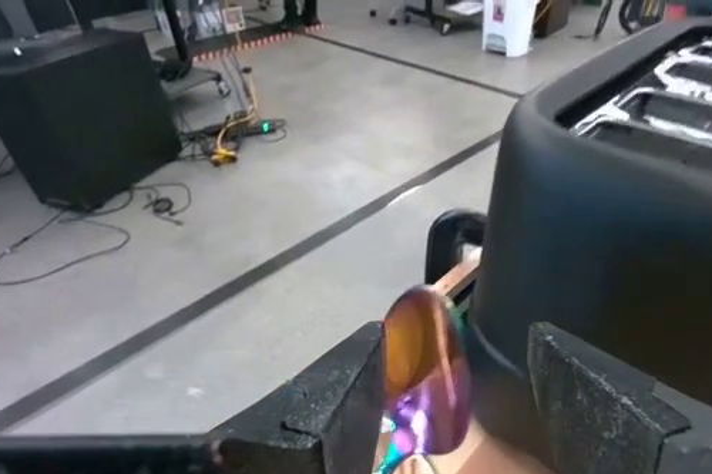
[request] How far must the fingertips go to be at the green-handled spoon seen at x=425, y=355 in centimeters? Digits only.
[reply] 0.9
